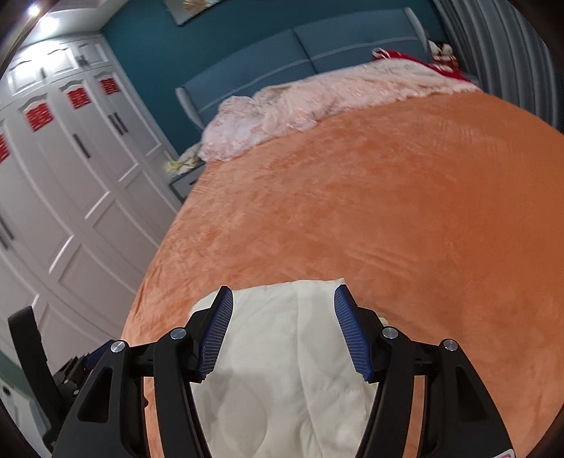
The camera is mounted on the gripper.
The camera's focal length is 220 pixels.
<question>Would you say point (167, 260) or point (118, 116) is farther from the camera? Reply in plain English.</question>
<answer>For point (167, 260) versus point (118, 116), the deeper object is point (118, 116).</answer>
<question>In three-dimensional space, how far apart are point (105, 173) and point (310, 245) (inches)? A rough figure will do. Reply in plain English.</question>
<answer>In the real scene, point (105, 173) and point (310, 245) are separated by 57 inches, point to point.</answer>
<question>Give the depth of point (310, 245) relative to the camera. Report lengths in inches. A rough figure will do. Reply in plain English.</question>
<answer>The z-distance from the camera to point (310, 245) is 16 inches.</answer>
